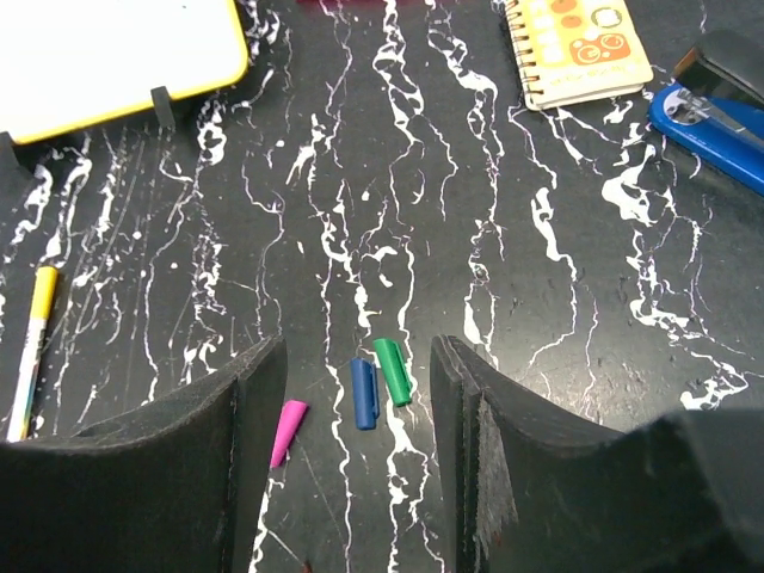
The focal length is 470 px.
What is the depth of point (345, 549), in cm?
26.6
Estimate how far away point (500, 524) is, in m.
0.071
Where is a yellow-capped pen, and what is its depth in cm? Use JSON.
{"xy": [45, 273], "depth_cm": 36.7}
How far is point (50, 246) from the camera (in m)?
0.388
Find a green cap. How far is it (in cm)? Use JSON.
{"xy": [388, 351], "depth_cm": 28.8}
